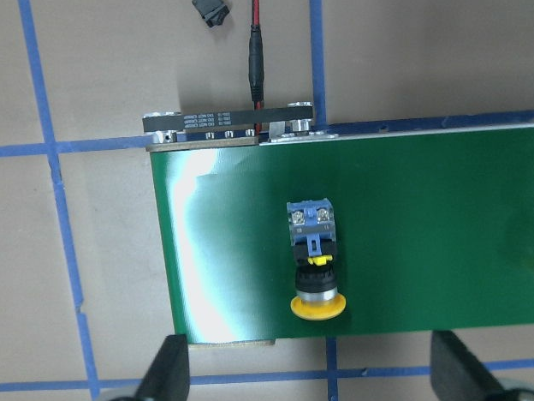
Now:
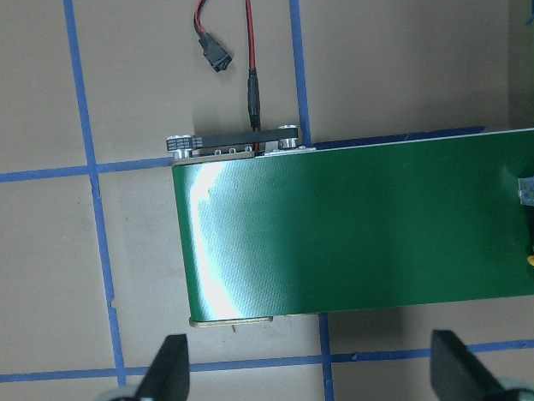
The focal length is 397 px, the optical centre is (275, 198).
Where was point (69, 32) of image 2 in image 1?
out of view
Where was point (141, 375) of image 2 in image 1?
[117, 388]
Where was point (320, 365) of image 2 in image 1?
[325, 380]
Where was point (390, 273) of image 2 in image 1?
[422, 293]
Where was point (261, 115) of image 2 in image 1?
[265, 86]
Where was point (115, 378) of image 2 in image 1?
[87, 390]
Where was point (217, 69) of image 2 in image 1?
[210, 24]
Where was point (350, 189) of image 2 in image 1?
[379, 189]
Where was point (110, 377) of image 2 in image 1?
[82, 389]
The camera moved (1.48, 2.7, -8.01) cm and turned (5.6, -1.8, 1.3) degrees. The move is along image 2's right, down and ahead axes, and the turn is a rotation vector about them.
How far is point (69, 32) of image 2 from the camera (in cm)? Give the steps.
Match in image 1: out of view, so can't triangulate
Depth ≈ 42.5 cm
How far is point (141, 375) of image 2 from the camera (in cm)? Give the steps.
Match in image 1: (117, 388)
Lens distortion: small
Without the rotation = (117, 388) rotated by (-5.6, 1.8, -1.3) degrees = (128, 439)
Parallax in y = 439 - 375 = 64 px
Pixels from centre = 439 - 198 = 241 px
Depth = (focal length * move down - pixels from centre * move ahead) / parallax = (397 * 2.7 - 241 * (-8.01)) / 64 = (1071.9 - (-1930.41)) / 64 = 3002.31 / 64 = 46.9 cm
